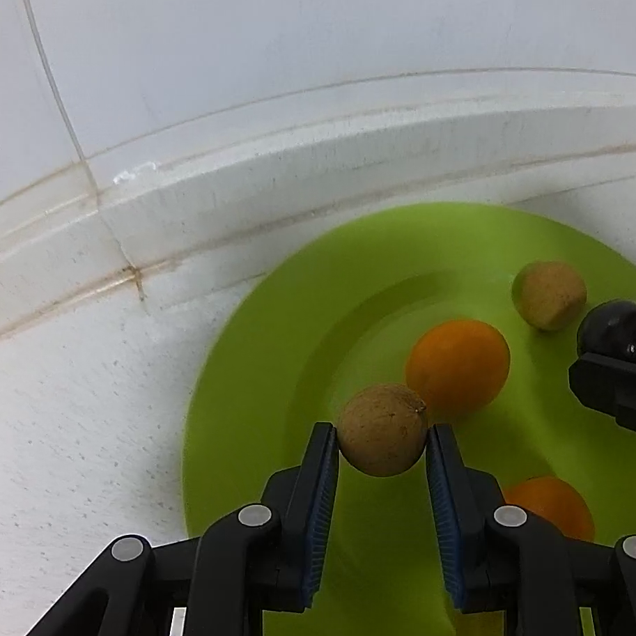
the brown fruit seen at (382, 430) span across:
24 millimeters
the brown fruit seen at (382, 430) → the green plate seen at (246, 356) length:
62 millimeters
